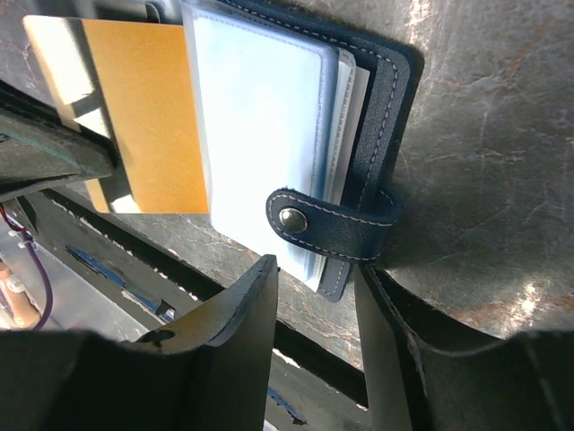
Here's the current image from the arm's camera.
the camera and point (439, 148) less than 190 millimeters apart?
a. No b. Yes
b. Yes
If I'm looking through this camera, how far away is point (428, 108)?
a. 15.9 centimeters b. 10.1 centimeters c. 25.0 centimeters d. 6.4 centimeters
b. 10.1 centimeters
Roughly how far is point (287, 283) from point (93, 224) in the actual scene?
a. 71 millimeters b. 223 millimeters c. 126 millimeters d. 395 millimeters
b. 223 millimeters
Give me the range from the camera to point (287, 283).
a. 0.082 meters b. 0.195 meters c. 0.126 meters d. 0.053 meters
b. 0.195 meters
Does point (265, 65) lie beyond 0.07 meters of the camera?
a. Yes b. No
a. Yes
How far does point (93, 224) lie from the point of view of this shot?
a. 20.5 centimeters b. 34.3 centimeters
b. 34.3 centimeters
